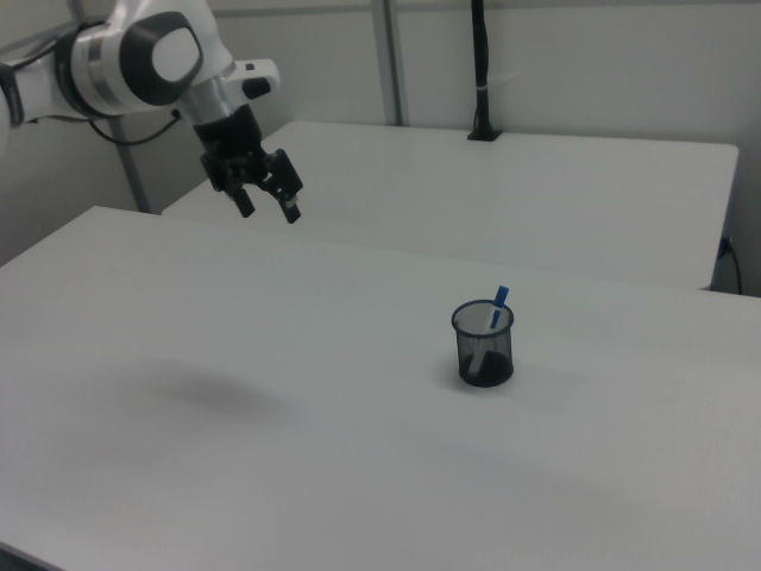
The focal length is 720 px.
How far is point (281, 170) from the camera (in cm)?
90.9
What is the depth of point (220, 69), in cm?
85.4
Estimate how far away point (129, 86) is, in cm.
74.4
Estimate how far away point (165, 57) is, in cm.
75.6
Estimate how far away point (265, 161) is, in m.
0.90
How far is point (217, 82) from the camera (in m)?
0.85
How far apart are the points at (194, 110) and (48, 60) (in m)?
0.16
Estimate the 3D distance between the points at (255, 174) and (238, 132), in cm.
6.2
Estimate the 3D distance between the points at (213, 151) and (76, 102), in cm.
17.2
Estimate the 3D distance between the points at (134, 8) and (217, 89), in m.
0.13
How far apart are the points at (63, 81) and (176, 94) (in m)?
0.12
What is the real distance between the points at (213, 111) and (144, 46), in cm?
13.5
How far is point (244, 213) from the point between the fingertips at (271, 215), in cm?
4.5
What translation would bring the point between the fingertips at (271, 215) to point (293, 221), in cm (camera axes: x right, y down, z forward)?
3.4, 1.1, -3.5
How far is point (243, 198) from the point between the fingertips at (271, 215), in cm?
5.1
